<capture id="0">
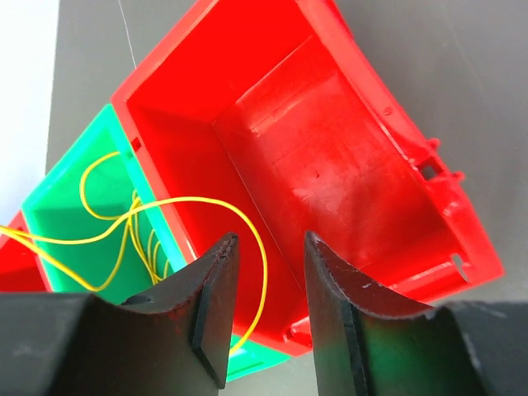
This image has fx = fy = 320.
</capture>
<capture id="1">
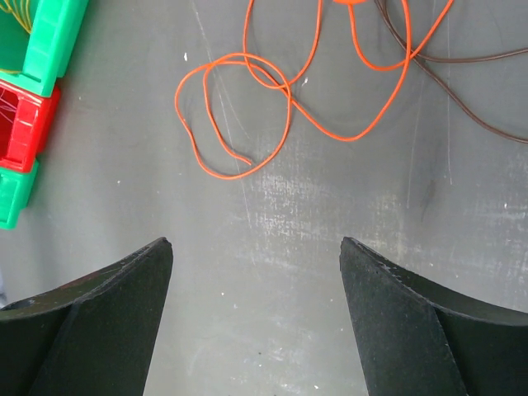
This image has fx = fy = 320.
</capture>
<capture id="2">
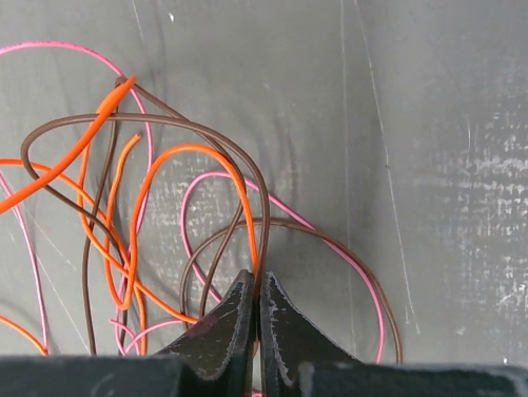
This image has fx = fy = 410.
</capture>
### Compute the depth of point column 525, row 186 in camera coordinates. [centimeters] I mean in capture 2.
11.8

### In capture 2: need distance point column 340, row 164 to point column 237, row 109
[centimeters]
3.8

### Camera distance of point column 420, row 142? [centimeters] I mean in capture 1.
18.8

